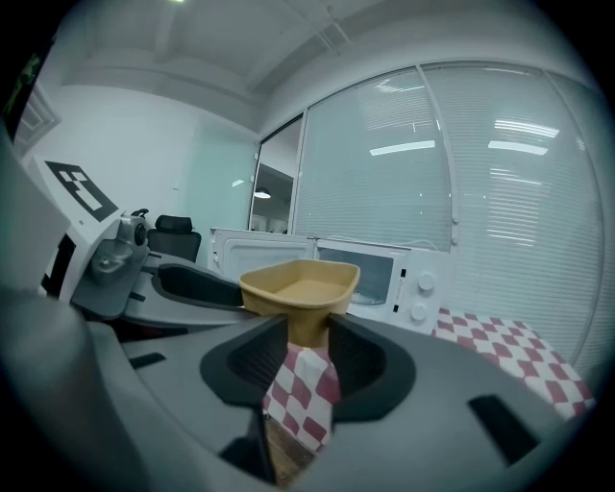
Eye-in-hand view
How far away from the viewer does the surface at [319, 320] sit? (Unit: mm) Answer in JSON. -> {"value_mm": 115}
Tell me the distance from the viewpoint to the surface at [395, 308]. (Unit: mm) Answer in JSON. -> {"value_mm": 357}
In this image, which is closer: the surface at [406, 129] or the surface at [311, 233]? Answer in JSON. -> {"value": "surface at [406, 129]"}
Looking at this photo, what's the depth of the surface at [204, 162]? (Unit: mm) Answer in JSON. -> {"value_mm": 1384}
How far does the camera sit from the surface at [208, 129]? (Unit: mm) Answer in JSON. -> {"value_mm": 1308}
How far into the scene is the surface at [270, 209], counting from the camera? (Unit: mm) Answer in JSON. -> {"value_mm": 1913}
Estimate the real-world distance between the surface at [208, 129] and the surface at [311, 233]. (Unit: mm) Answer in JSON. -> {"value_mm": 1891}
